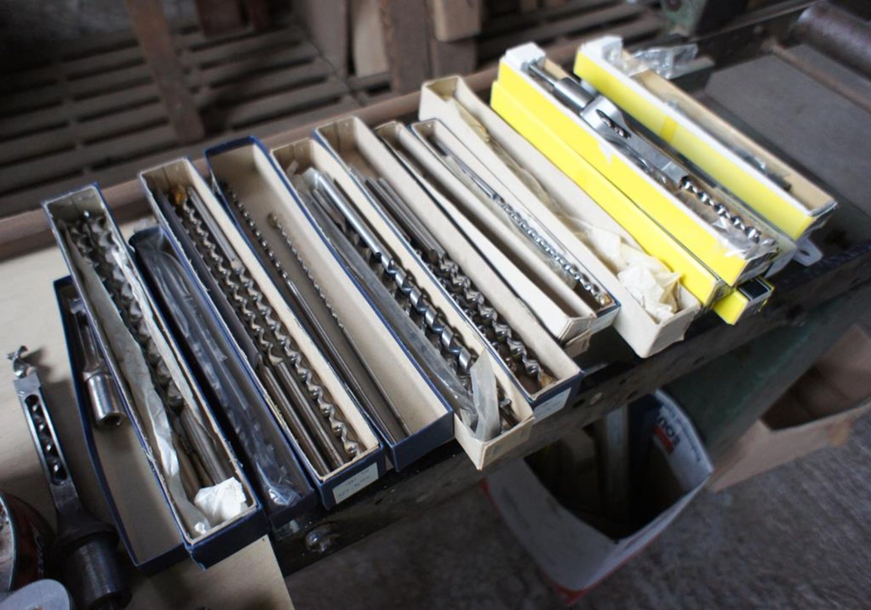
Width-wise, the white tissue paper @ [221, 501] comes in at 3 cm.
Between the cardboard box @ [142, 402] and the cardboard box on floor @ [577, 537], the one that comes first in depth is the cardboard box.
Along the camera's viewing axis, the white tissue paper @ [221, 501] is 59 cm out.
